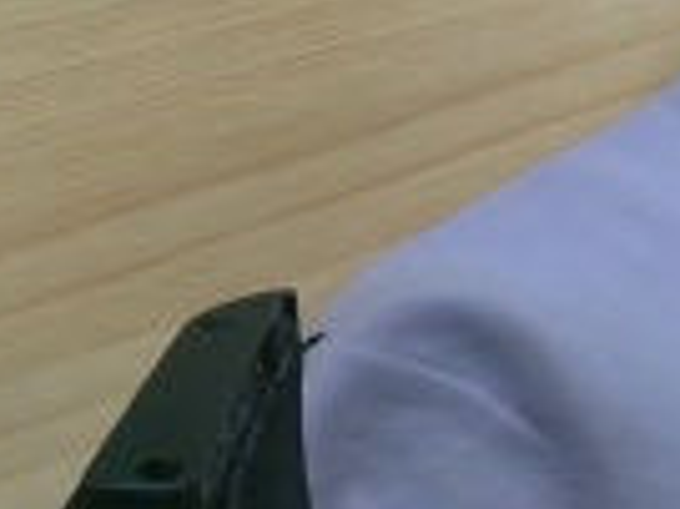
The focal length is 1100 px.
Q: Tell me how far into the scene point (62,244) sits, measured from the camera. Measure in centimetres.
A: about 17.5 cm
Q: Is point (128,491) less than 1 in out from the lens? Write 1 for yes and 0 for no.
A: 0
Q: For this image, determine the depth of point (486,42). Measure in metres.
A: about 0.193 m
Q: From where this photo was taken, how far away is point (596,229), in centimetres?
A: about 16.6 cm
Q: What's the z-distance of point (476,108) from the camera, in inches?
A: about 7.3 in
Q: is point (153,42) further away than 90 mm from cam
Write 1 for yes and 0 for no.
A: 1
